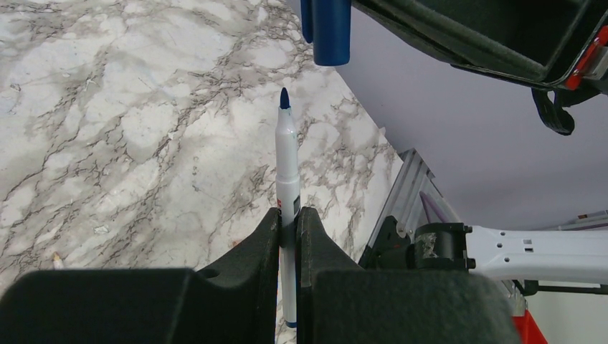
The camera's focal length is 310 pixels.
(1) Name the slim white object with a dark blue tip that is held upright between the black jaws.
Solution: A marker pen
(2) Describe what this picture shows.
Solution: A black gripper holds a white marker with its blue tip exposed, just below a blue cap held by another gripper, over a white marbled surface with grey veins.
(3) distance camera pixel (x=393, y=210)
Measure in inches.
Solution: I'd estimate 23.0 inches.
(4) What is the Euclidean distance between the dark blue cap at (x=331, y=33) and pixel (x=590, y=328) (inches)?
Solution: About 98.4 inches apart.
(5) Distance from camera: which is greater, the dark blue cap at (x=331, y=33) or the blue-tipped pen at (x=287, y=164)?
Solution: The blue-tipped pen, it's more distant.
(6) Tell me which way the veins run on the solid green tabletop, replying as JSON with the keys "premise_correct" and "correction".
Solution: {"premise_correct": false, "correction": "The surface is not solid green; it is white marble-patterned with grey veins."}
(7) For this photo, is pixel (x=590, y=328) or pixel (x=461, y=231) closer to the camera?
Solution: Pixel (x=461, y=231) is closer to the camera.
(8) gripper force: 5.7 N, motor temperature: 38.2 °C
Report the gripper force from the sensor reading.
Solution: 5.7 N
